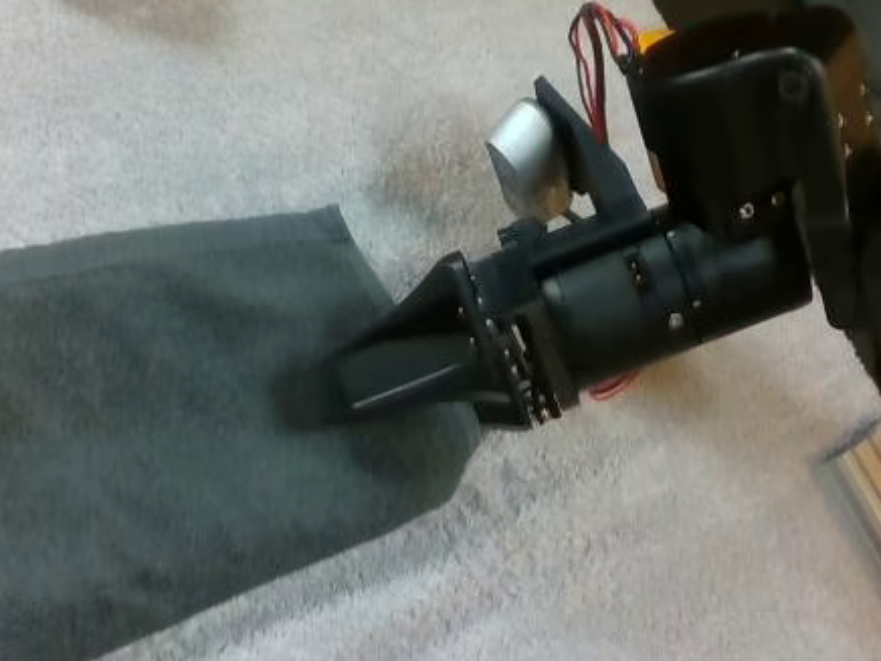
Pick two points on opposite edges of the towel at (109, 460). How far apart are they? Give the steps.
Actual span ≈ 14.4 cm
Edge pixels: (20, 251), (179, 621)
Span in the image = √((179 − 20)² + (621 − 251)²) = 403 px
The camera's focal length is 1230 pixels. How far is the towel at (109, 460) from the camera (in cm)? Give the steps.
Distance from the camera = focal length × actual span / span in the image = 1230 × 14.4 / 403 = 44.0 cm
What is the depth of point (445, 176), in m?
0.578
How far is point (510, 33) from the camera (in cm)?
64.4
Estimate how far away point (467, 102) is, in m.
0.605
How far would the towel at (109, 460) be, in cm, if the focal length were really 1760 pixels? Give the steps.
Distance from the camera = focal length × actual span / span in the image = 1760 × 14.4 / 403 = 62.9 cm
